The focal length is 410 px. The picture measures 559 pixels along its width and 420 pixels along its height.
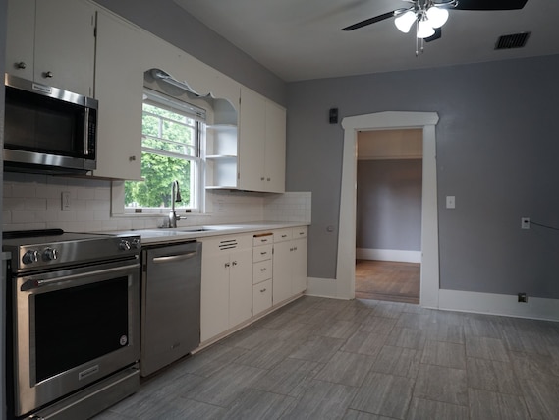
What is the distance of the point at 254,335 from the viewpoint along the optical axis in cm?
343

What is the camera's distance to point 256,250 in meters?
3.73

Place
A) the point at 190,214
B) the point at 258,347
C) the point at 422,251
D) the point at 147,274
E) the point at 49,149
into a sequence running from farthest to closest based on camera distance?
the point at 422,251 > the point at 190,214 > the point at 258,347 > the point at 147,274 > the point at 49,149

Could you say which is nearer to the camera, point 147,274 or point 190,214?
point 147,274

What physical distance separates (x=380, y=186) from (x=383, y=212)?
1.83 feet

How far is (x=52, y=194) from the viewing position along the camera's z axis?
2356mm

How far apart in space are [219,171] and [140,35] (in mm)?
1617

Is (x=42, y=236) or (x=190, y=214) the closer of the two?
(x=42, y=236)

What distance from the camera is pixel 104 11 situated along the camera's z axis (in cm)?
242

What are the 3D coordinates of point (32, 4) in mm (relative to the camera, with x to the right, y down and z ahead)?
(-1218, -1014, 1985)

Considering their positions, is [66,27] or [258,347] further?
[258,347]

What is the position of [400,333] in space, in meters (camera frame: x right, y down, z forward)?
(1.06, 1.08, 3.63)

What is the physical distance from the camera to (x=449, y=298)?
14.8 ft

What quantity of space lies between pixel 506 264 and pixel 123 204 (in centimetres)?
382

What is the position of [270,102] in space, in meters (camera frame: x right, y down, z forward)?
(-0.10, -1.22, 4.65)

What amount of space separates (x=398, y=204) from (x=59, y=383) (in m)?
7.44

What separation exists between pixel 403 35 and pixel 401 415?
123 inches

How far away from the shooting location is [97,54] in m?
2.37

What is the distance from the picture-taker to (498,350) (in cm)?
325

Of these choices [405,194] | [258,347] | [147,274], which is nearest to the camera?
[147,274]

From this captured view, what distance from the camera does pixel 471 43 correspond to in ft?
12.9

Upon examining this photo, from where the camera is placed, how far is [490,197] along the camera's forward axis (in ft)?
14.5

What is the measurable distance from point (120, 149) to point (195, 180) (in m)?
1.40
